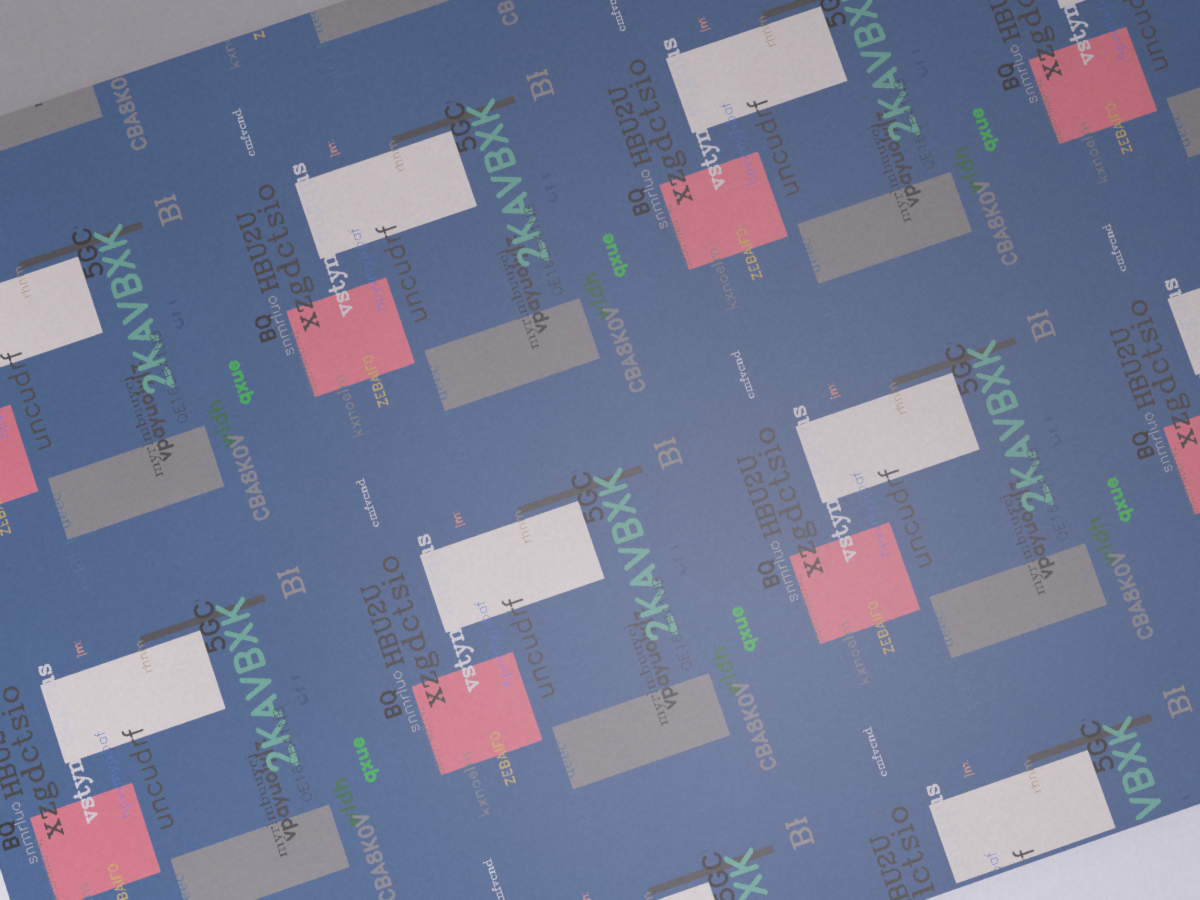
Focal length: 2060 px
<question>Say the depth of the surface at (1167, 299).</question>
<answer>approx. 33.2 cm</answer>
<question>What depth would a depth sensor at the camera report for the surface at (834, 669)?</question>
<answer>approx. 32.7 cm</answer>
<question>How far from the surface at (111, 742) is the surface at (746, 808)?</question>
<answer>approx. 10.1 cm</answer>
<question>Please tell me the depth of the surface at (111, 742) as seen from the camera.</question>
<answer>approx. 32.6 cm</answer>
<question>Give me the range from the camera to the surface at (568, 773).</question>
<answer>approx. 32.6 cm</answer>
<question>At what distance from the camera does the surface at (746, 808) appear?</question>
<answer>approx. 32.5 cm</answer>
<question>How far into the scene is the surface at (1073, 678), counting from the camera?</question>
<answer>approx. 32.7 cm</answer>
<question>How far is the surface at (545, 661) from where the picture was taken?</question>
<answer>approx. 32.7 cm</answer>
